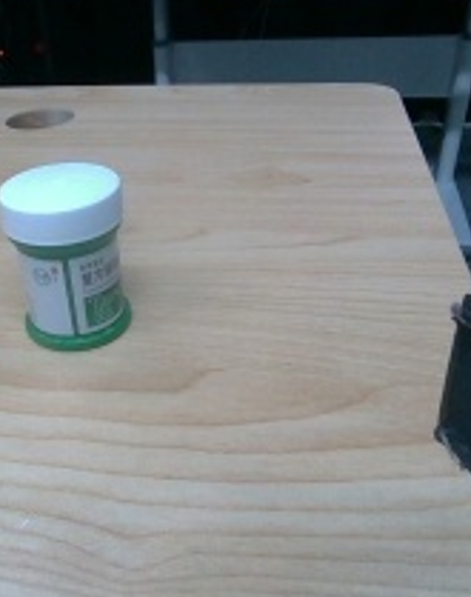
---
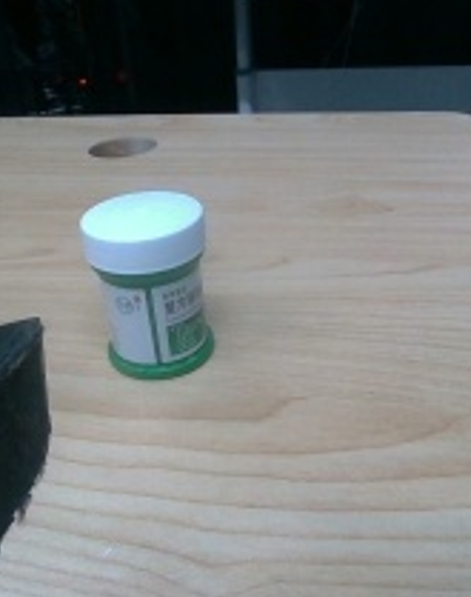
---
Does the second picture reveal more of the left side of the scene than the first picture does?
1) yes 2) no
1) yes
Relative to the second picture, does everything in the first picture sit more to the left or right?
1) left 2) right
1) left
